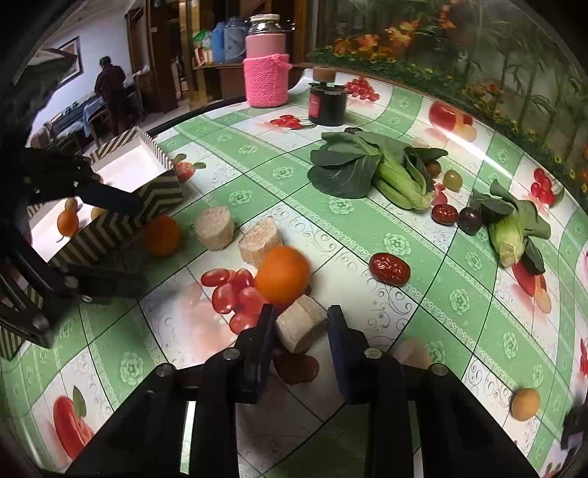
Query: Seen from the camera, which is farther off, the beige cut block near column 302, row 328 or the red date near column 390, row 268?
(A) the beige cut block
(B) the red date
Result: (B)
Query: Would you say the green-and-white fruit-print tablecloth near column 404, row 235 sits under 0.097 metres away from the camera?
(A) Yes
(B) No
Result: (B)
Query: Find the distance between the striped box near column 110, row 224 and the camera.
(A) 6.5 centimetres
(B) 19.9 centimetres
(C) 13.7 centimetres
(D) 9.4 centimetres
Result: (C)
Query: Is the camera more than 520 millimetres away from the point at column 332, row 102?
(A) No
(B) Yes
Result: (A)
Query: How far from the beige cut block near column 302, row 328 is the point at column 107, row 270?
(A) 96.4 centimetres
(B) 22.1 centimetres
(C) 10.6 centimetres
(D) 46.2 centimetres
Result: (C)
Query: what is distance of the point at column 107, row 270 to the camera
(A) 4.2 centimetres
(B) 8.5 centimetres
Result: (B)
